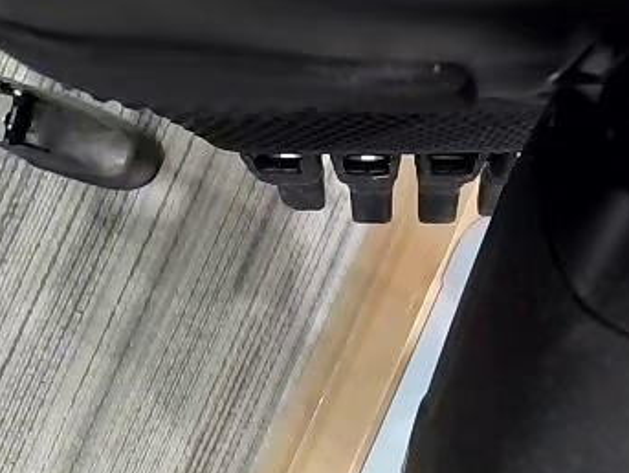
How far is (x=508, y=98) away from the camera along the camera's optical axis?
0.065m

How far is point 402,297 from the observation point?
1.613 feet

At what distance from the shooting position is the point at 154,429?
0.599m

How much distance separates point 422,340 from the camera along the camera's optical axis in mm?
440

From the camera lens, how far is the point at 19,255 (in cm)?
56.7

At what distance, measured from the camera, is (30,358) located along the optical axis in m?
0.579

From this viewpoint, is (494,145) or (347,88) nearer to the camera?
(347,88)

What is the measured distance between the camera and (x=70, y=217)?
1.867 ft

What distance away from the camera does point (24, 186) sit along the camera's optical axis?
0.561 meters

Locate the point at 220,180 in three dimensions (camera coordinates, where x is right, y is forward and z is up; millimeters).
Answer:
(-90, 587, 56)

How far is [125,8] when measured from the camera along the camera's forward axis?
0.058 meters

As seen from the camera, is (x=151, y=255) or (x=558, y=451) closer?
(x=558, y=451)

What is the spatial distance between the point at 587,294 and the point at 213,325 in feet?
1.856

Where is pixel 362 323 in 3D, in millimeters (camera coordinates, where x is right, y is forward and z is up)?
(48, 544, -86)

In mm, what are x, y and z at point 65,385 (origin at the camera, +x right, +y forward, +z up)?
(-233, 584, -144)

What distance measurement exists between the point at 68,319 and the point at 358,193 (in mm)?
459

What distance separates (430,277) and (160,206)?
278 millimetres

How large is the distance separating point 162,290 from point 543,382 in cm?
55.4

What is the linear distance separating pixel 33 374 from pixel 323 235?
303 mm

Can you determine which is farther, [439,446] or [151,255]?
[151,255]

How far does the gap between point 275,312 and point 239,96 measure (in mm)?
549

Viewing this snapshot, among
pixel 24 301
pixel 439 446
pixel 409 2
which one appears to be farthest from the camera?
pixel 24 301

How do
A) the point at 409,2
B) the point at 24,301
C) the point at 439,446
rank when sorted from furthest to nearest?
the point at 24,301
the point at 439,446
the point at 409,2
